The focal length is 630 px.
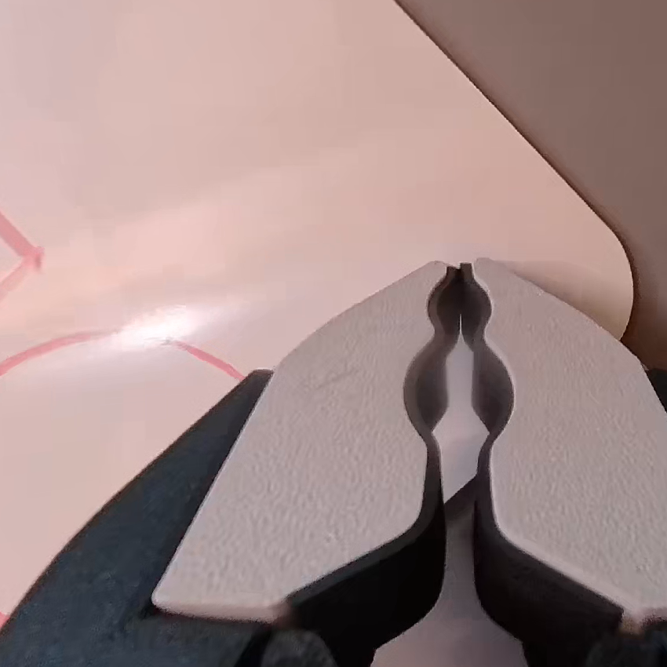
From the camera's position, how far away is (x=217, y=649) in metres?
0.065

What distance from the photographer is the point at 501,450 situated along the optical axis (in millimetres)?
80

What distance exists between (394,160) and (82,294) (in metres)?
0.085

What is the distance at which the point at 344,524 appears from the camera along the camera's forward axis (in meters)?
0.074

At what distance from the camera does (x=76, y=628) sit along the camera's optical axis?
6.9cm

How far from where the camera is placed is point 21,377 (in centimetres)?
18.1

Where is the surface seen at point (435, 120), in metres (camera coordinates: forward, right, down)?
(0.146, 0.025, -0.051)

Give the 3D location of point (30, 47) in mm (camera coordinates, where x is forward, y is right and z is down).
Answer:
(177, -73, -73)

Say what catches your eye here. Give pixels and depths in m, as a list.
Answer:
- circle (52, 457): 0.179 m
- whiteboard (133, 66): 0.169 m

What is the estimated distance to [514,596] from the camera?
7.0 cm

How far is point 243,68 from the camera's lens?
160 millimetres

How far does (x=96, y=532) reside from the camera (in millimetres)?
79
